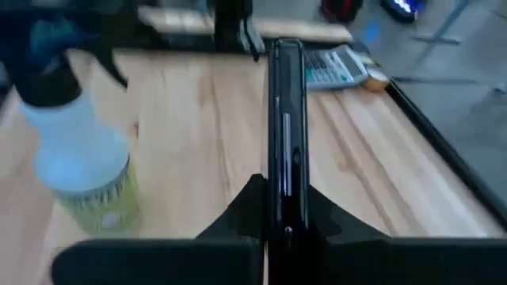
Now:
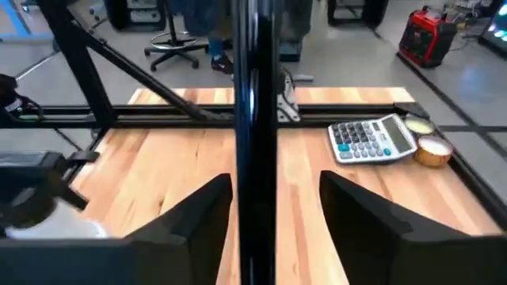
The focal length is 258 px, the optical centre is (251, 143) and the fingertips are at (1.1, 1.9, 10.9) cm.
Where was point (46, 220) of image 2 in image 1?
[71, 103]
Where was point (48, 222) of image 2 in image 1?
[73, 106]
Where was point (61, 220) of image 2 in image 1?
[83, 110]
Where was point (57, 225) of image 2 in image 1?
[80, 114]
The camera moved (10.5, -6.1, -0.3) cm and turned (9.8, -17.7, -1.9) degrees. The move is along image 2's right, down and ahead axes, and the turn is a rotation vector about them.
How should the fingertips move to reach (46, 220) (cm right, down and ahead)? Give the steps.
Match in image 1: (71, 103)
Lens distortion: small
With the camera's turn undone = (71, 103) rotated by (-9.8, 17.7, 1.9) degrees = (173, 146)
Parallax in x = 173 − 46 = 127 px
Pixels from centre = 173 − 251 = -78 px
Depth = (focal length × move right − pixels from centre × move ahead) ÷ parallax = (258 × 10.5 − (-78) × (-0.3)) ÷ 127 = (2709 − 23.4) ÷ 127 = 2685.6 ÷ 127 = 21.1 cm
Right of the camera ≈ -17.1 cm
Down from the camera ≈ 6.4 cm
From the fingertips = (right, down, depth) − fingertips = (-17.1, 6.4, 21.1) − (1.1, 1.9, 10.9) = (-18.2, 4.5, 10.2) cm
If I closed now, would that point be between the fingertips? no
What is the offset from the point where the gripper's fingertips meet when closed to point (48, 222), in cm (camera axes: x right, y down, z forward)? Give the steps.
Match in image 1: (73, 106)
Lens distortion: small
With the camera's turn undone = (73, 106) rotated by (-9.8, 17.7, 1.9) degrees = (174, 149)
Parallax in x = 174 − 48 = 126 px
Pixels from centre = 174 − 251 = -77 px
Depth = (focal length × move right − pixels from centre × move ahead) ÷ parallax = (258 × 10.5 − (-77) × (-0.3)) ÷ 126 = (2709 − 23.1) ÷ 126 = 2685.9 ÷ 126 = 21.3 cm
Right of the camera ≈ -17.0 cm
Down from the camera ≈ 6.6 cm
From the fingertips = (right, down, depth) − fingertips = (-17.0, 6.6, 21.3) − (1.1, 1.9, 10.9) = (-18.1, 4.7, 10.4) cm
If I closed now, would that point be between the fingertips? no
